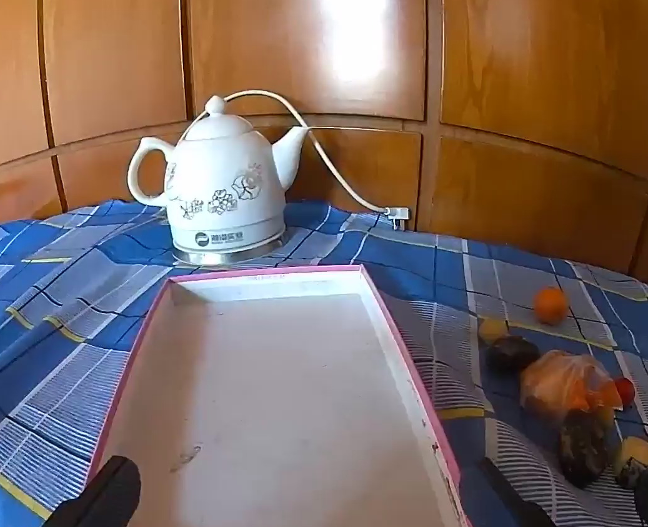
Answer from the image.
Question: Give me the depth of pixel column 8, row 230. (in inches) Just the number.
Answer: 25.0

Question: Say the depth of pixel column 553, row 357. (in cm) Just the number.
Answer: 23.4

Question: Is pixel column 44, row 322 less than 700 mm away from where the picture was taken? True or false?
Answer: true

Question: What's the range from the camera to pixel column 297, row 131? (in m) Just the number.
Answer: 0.454

